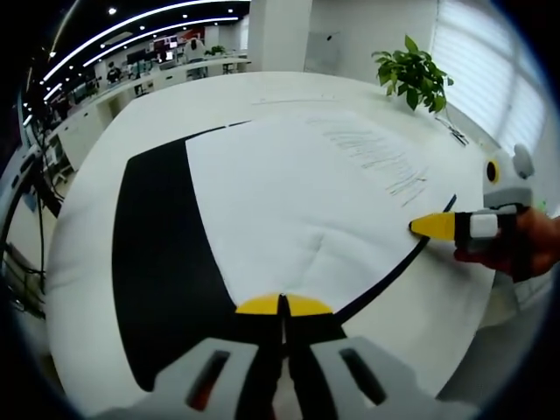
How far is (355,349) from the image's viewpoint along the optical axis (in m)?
0.05

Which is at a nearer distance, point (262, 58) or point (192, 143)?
point (192, 143)

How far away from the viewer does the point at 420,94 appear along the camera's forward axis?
49.4 centimetres

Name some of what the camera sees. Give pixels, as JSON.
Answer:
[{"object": "potted plant", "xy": [411, 73]}]

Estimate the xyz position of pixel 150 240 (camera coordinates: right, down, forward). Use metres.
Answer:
(-0.124, 0.029, 0.141)

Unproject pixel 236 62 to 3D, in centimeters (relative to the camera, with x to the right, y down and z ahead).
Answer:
(-56.3, -182.4, 169.3)

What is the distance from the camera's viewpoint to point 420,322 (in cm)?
10.6

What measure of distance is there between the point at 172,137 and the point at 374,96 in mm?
840

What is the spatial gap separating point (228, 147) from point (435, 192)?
31.2 centimetres

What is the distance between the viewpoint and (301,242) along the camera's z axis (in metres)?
0.15

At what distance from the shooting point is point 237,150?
23.3 centimetres

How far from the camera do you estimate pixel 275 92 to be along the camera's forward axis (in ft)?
1.53

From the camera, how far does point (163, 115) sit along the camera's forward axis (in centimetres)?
34.5

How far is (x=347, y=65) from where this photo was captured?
213.0 centimetres

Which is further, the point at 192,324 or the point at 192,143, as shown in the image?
the point at 192,143

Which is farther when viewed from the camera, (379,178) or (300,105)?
(300,105)

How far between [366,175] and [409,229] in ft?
0.29

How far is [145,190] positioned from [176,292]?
14.0cm
